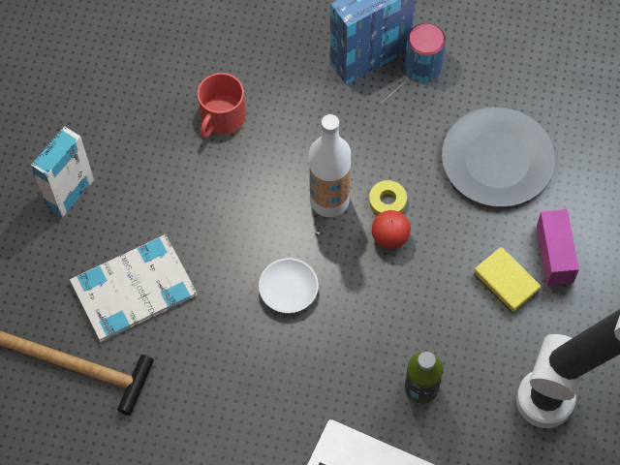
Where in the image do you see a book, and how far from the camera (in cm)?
[133,288], 270.9 cm

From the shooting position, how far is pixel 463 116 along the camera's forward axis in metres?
2.856

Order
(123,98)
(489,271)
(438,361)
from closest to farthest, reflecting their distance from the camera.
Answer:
(438,361)
(489,271)
(123,98)

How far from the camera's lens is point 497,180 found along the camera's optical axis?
2.810 m

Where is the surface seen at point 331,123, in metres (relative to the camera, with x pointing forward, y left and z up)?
(2.527, -0.038, 0.190)

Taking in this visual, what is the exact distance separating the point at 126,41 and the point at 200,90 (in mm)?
243

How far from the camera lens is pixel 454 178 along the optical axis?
280.0 cm

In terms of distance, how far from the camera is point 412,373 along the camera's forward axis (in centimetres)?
253.5

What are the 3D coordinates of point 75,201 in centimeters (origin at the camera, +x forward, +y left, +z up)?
(279.7, 45.3, 6.1)

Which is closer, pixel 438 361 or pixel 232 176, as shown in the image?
pixel 438 361

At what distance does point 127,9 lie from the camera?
9.816 ft

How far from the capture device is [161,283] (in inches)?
106.79

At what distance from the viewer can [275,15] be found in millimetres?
2983

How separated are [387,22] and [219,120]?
376mm

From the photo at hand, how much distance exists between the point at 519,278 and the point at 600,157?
322mm

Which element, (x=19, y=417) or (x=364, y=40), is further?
(x=364, y=40)

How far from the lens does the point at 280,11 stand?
9.799ft

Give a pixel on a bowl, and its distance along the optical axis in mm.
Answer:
[288,285], 2720 mm

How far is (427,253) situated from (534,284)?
0.209m
